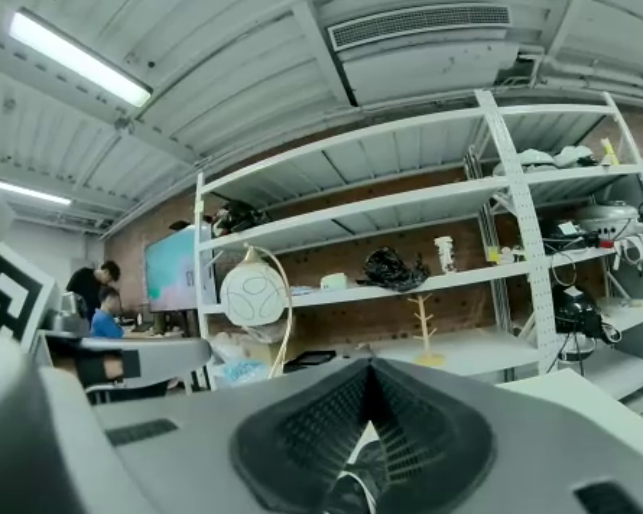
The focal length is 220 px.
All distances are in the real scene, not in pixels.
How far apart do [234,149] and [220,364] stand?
203.5cm

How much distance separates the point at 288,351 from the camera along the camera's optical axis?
4.573 feet

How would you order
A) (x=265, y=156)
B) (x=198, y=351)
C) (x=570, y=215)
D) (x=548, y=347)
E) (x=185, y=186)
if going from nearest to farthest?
(x=198, y=351), (x=548, y=347), (x=570, y=215), (x=265, y=156), (x=185, y=186)

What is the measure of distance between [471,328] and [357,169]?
1.424 metres

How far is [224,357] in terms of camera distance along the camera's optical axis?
142.3cm

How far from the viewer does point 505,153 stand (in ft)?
2.483

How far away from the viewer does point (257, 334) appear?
1.285m

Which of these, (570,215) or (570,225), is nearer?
(570,225)

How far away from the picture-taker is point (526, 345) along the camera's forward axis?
727 mm

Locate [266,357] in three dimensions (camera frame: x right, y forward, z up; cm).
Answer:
(-35.0, 129.1, -60.4)

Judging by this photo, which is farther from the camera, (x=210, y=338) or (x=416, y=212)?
(x=210, y=338)

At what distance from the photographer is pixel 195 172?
8.126 feet

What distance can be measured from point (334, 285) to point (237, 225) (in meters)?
0.681

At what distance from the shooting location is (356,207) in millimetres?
1034

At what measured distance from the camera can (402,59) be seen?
116.8 centimetres

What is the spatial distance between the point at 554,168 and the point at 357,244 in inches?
54.99

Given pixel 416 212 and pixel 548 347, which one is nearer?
pixel 548 347

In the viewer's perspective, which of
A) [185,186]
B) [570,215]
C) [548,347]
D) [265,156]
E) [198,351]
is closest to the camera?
[198,351]

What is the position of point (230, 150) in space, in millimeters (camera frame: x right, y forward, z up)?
(-1019, 2248, 1126)

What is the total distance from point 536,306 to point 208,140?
335.5 cm

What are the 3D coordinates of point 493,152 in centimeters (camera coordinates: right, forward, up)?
(121.4, 118.3, 78.9)

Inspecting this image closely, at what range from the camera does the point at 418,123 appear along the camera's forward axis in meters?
0.944

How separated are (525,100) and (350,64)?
1693 mm
